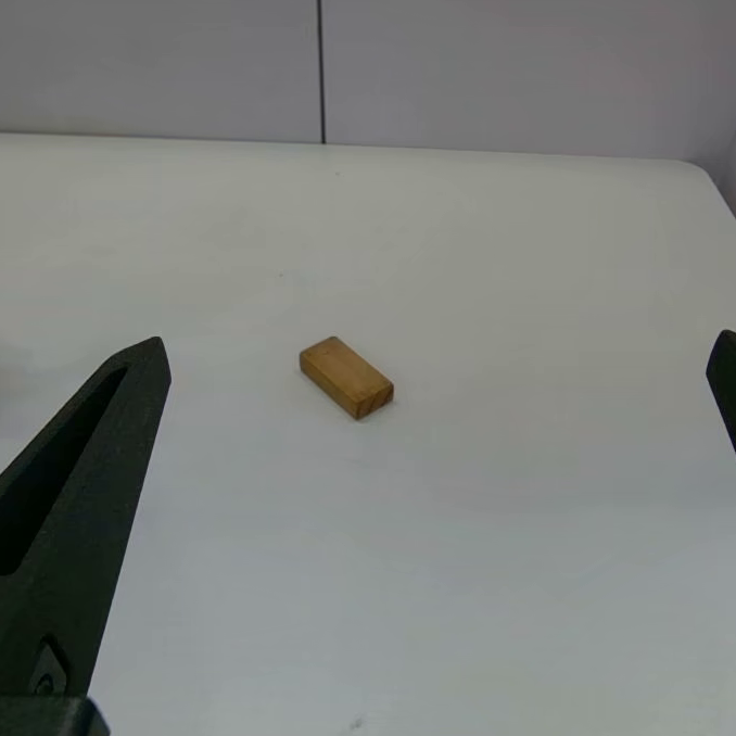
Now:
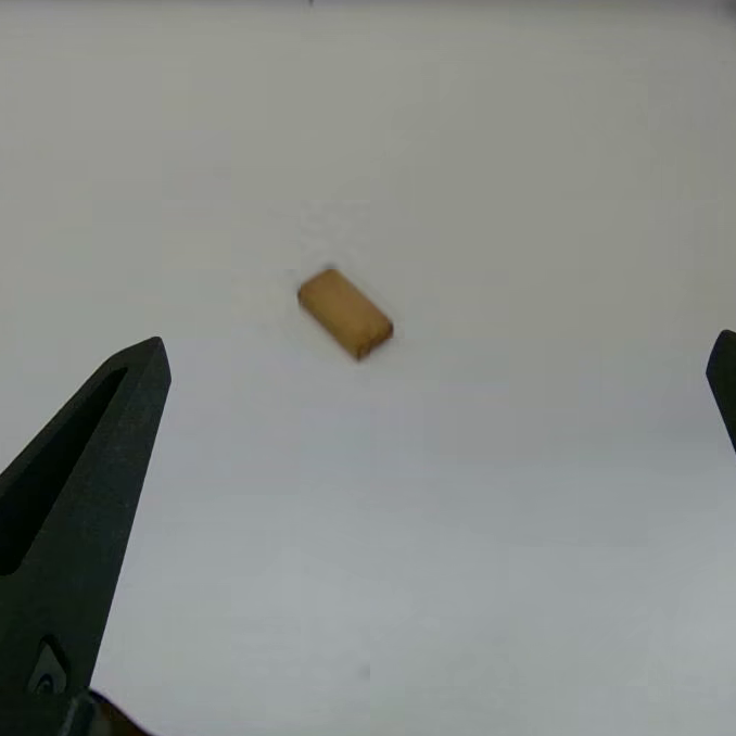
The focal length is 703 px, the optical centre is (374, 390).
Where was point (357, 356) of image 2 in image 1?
[357, 416]
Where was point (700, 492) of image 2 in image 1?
[718, 545]
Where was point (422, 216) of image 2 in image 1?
[422, 303]
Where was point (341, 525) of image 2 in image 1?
[336, 569]
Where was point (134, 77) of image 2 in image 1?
[159, 195]
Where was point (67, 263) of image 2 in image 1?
[77, 332]
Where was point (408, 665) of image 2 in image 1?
[408, 715]
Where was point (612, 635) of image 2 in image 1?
[637, 687]
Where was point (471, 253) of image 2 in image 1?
[470, 333]
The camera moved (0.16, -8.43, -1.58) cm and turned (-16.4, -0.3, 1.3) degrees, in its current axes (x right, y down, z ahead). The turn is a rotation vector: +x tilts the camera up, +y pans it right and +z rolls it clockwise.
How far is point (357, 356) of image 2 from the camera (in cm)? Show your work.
Same point in image 1: (357, 416)
Lens distortion: small
Corrected for the turn = (357, 416) rotated by (16.4, 0.3, -1.3) degrees = (359, 211)
Disparity in y = 211 - 356 = -145 px
Pixels from centre = 211 - 390 = -179 px
Depth = (focal length * move down - pixels from centre * move ahead) / disparity = (703 * (-8.43) - (-179) * (-1.58)) / (-145) = (-5926.29 - 282.82) / (-145) = -6209.11 / (-145) = 42.8 cm
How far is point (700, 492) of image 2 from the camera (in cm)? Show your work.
Same point in image 1: (718, 545)
Lens distortion: small
Corrected for the turn = (718, 545) rotated by (16.4, 0.3, -1.3) degrees = (717, 334)
Disparity in y = 334 - 492 = -158 px
Pixels from centre = 334 - 390 = -56 px
Depth = (focal length * move down - pixels from centre * move ahead) / disparity = (703 * (-8.43) - (-56) * (-1.58)) / (-158) = (-5926.29 - 88.48) / (-158) = -6014.77 / (-158) = 38.1 cm
